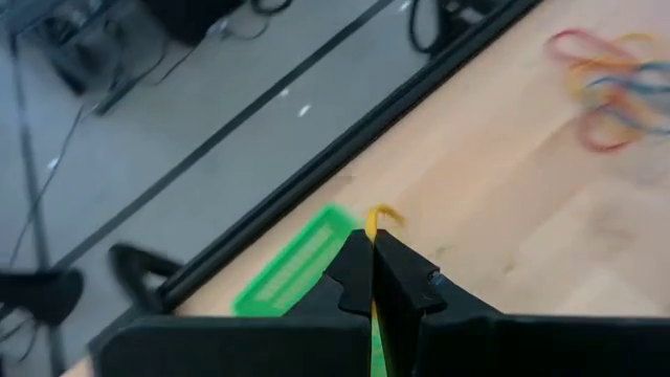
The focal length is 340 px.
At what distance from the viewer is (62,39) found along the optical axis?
6.864 ft

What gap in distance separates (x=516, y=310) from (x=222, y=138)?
5.244 feet

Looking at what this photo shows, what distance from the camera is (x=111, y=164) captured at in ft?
5.937

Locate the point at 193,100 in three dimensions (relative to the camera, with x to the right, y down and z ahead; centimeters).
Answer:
(-79.2, -50.2, 184.8)

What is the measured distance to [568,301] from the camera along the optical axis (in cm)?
23.4

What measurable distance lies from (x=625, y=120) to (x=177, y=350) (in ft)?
1.177

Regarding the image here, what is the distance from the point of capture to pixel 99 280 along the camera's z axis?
1.487 meters

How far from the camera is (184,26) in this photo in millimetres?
2038

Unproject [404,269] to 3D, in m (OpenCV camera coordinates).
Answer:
(0.015, 0.018, 0.077)

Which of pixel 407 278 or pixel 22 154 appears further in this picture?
pixel 22 154

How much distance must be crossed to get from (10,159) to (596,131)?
2.936 meters

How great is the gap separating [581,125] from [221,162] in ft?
4.896

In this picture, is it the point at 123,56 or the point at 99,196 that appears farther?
the point at 123,56

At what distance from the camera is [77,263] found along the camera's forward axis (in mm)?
1571

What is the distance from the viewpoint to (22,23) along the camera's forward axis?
194.6 cm

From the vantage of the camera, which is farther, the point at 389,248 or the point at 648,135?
the point at 648,135

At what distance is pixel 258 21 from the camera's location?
199.8cm

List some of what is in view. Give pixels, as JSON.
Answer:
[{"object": "yellow rubber band", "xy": [372, 224]}]
